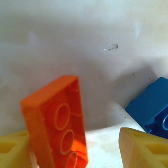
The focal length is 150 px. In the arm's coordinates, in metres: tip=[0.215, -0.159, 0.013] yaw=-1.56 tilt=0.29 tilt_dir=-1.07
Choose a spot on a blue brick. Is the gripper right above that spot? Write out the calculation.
Blue brick: at (167, 113)
Going straight down, the gripper lands at: (81, 133)
Offset right in the image ≈ 0.045 m
Offset up in the image ≈ 0.020 m
Image right, in the arm's axes = (cos(yaw), sin(yaw)) = (cos(-1.56), sin(-1.56)) = (0.011, -1.000)
Image up, in the arm's axes = (-sin(yaw), cos(yaw)) = (1.000, 0.011)
Move = offset right × image right + offset up × image up = 0.045 × (0.011, -1.000) + 0.020 × (1.000, 0.011) = (0.020, -0.045) m
Goal = tip + move = (0.215, -0.159) + (0.020, -0.045) = (0.235, -0.204) m
Distance to move = √(0.020² + (-0.045)²) = 0.049 m
Lined up (within 0.02 m)? 0.049 ≥ 0.02, so no
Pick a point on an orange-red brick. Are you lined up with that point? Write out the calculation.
Orange-red brick: at (56, 120)
Going straight down, the gripper lands at: (81, 133)
Offset right in the image ≈ -0.017 m
Offset up in the image ≈ 0.026 m
Image right, in the arm's axes = (cos(yaw), sin(yaw)) = (cos(-1.56), sin(-1.56)) = (0.011, -1.000)
Image up, in the arm's axes = (-sin(yaw), cos(yaw)) = (1.000, 0.011)
Move = offset right × image right + offset up × image up = -0.017 × (0.011, -1.000) + 0.026 × (1.000, 0.011) = (0.026, 0.017) m
Goal = tip + move = (0.215, -0.159) + (0.026, 0.017) = (0.241, -0.142) m
Distance to move = √(0.026² + 0.017²) = 0.031 m
Lined up (within 0.02 m)? 0.031 ≥ 0.02, so no
